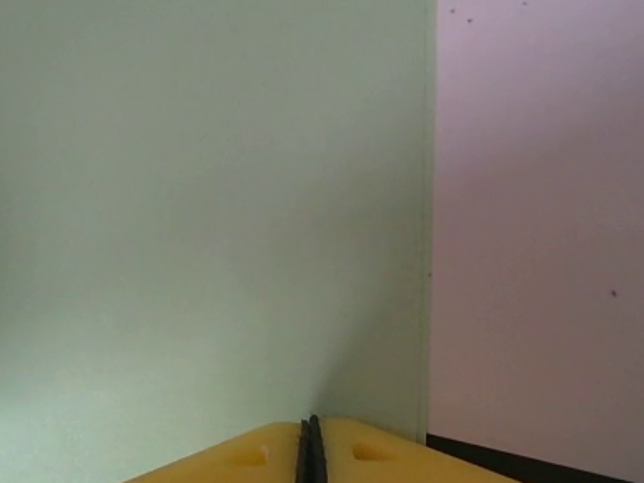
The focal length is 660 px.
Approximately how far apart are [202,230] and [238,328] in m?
0.017

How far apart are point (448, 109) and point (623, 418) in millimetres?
40

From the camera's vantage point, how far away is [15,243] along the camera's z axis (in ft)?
0.452

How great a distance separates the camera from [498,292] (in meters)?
0.079

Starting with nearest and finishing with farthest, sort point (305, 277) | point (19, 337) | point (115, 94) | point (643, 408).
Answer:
point (643, 408) → point (305, 277) → point (115, 94) → point (19, 337)

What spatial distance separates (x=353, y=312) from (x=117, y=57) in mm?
62

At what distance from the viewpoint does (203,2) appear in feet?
0.326

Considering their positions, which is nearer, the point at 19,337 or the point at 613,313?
the point at 613,313

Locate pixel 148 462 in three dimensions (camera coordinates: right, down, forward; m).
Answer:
(-0.031, 0.040, 0.119)

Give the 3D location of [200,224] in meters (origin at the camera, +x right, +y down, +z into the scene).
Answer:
(-0.019, -0.003, 0.105)

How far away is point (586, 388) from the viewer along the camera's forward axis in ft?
0.243

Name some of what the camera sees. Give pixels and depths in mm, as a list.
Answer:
- table [633, 139]: 68 mm

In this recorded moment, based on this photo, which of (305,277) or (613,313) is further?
(305,277)

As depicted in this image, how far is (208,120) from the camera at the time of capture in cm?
10.1

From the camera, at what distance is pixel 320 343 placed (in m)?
0.093

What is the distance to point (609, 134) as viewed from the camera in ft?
0.228

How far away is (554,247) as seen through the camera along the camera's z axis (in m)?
0.074
